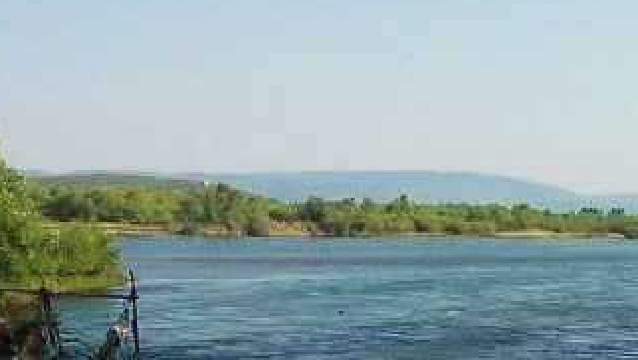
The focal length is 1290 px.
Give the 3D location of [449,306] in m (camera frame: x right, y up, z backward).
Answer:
(6.26, -6.07, -61.80)

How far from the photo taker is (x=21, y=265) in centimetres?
5248

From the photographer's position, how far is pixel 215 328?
4920 centimetres

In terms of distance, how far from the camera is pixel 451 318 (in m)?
54.6

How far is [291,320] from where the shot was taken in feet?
174

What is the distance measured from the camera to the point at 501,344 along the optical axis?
143 feet

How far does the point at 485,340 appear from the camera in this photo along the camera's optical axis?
148ft

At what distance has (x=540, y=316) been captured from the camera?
55818 mm

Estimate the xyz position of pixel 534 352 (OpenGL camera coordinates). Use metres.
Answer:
(6.89, -5.54, -41.18)

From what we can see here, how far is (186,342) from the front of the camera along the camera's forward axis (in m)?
44.0

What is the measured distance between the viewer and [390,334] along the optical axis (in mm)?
47506

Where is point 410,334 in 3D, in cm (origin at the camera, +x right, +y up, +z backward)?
(341, -573, -4763)

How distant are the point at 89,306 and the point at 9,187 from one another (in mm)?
10730

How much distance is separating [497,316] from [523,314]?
5.45ft
